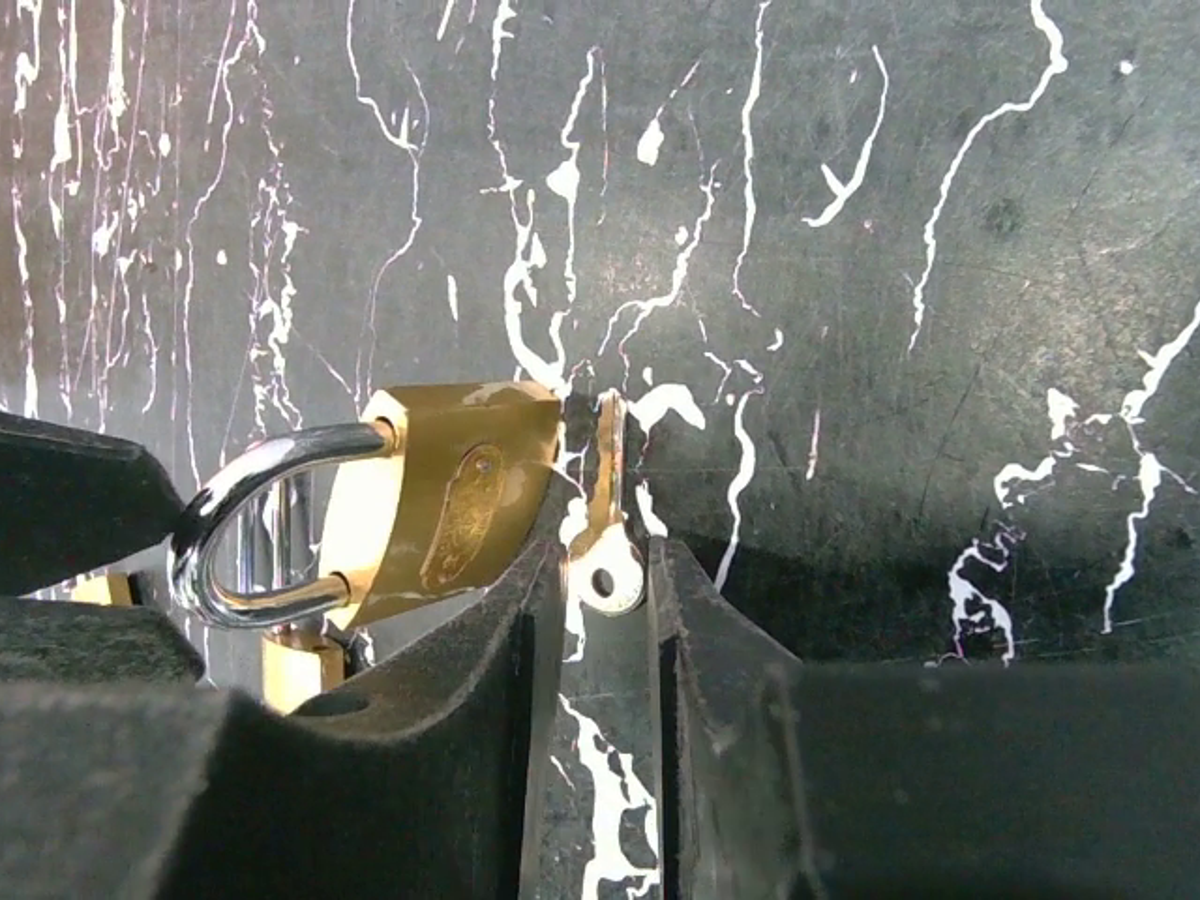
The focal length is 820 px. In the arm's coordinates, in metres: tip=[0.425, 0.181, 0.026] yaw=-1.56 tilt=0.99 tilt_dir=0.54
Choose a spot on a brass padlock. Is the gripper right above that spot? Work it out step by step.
Brass padlock: at (449, 450)
Spot straight below the gripper: (603, 554)
Offset right in the image: about -0.020 m
Offset up in the image: about 0.019 m
Image right, in the arm's axes = (cos(yaw), sin(yaw)) = (cos(-1.56), sin(-1.56)) = (0.011, -1.000)
Image up, in the arm's axes = (-sin(yaw), cos(yaw)) = (1.000, 0.011)
Move = offset right * image right + offset up * image up = -0.020 * (0.011, -1.000) + 0.019 * (1.000, 0.011) = (0.019, 0.020) m
Target = tip + move = (0.425, 0.181) + (0.019, 0.020) = (0.444, 0.201) m
Distance to move = sqrt(0.019^2 + 0.020^2) = 0.028 m
Lined up (within 0.02 m)? 0.028 >= 0.02, so no
